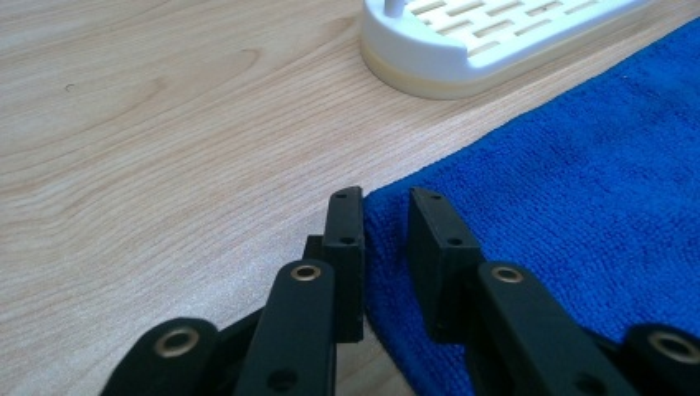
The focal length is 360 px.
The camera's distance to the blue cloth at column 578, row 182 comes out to 4.9 in.
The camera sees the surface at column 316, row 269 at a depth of 2.8 in.
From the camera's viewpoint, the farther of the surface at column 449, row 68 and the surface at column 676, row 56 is the surface at column 676, row 56.
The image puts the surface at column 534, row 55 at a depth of 6.0 in.
